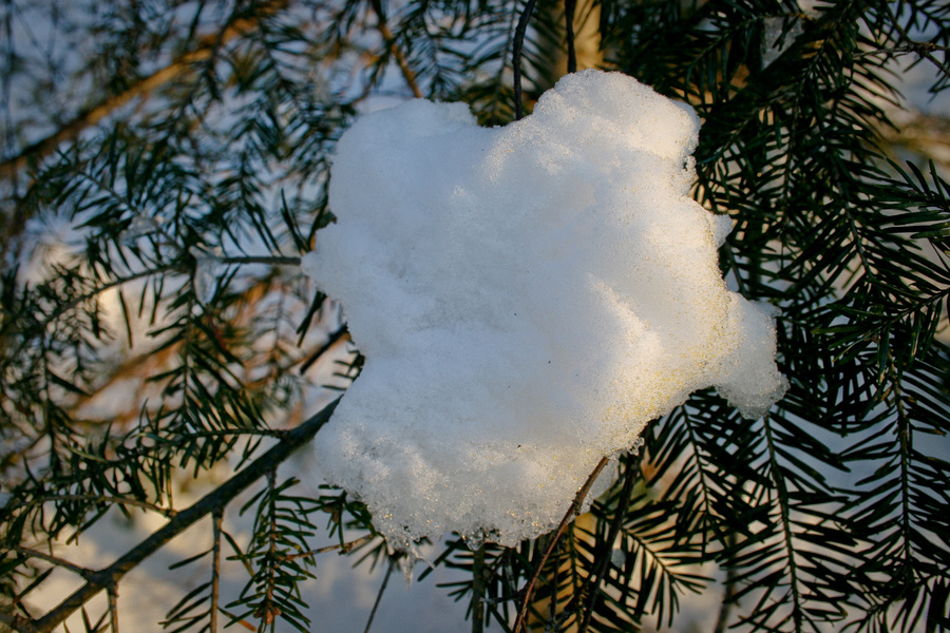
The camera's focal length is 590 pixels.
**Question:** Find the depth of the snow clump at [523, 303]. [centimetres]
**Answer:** 19.4 cm.

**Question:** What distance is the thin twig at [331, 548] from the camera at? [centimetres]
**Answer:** 21.7 cm.

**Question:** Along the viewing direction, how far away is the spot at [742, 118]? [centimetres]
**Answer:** 22.5 cm.

